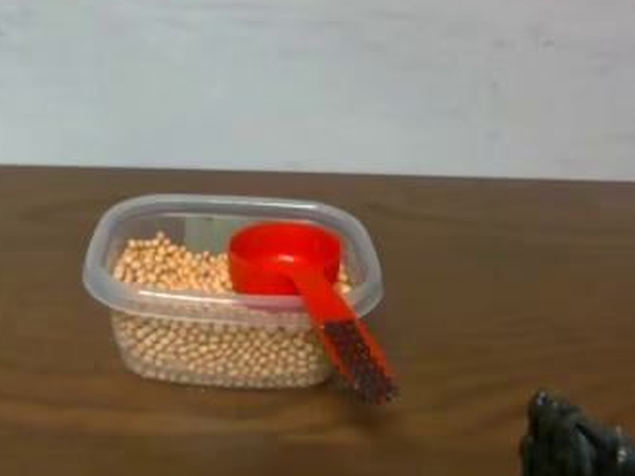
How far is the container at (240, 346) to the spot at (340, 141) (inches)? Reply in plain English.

Measured in 3D, the distance from the container at (240, 346) to the spot at (340, 141) is 13.5 in.

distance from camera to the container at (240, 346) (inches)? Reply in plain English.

Seen from the camera, the container at (240, 346) lies at a depth of 12.7 in.

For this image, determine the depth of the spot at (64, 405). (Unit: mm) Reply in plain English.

The camera is separated from the spot at (64, 405) by 317 mm.

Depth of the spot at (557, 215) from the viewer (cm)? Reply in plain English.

The estimated depth of the spot at (557, 215) from the camera is 61.0 cm.

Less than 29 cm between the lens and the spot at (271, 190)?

No

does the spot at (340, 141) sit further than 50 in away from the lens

No

